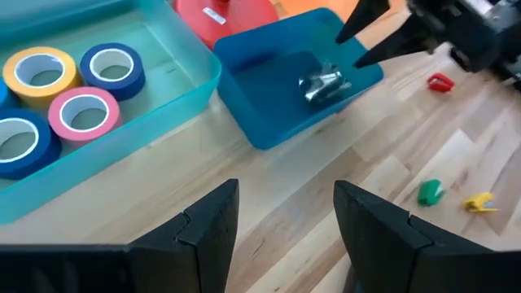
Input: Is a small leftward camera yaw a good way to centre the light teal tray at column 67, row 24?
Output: yes
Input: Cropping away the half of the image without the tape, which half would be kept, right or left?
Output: left
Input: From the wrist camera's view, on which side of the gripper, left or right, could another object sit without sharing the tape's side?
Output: right
